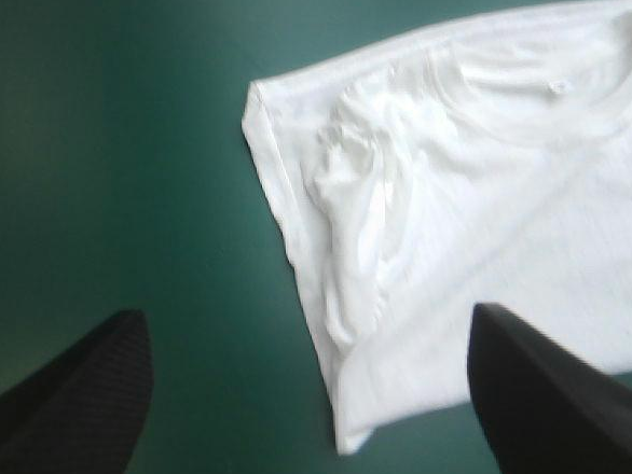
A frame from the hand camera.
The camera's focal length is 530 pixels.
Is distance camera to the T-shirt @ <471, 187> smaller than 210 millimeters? No
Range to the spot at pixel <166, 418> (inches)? 14.3 inches
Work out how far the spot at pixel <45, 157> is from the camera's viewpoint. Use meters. 0.398 meters
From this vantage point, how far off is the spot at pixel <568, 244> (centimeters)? 39.9 centimeters
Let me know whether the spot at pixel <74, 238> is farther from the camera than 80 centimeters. No
